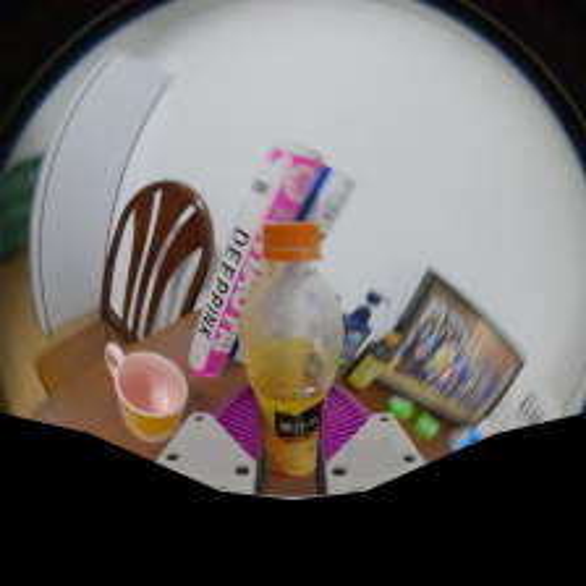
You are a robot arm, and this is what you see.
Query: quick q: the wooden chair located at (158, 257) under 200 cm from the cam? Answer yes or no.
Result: Yes
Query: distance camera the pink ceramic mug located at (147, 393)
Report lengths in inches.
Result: 10.1
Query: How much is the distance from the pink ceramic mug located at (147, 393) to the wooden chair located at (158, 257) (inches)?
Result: 20.1
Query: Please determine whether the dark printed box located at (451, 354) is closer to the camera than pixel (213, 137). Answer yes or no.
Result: Yes
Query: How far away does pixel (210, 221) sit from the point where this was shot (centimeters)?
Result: 58.6
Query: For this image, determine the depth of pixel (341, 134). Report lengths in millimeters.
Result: 539
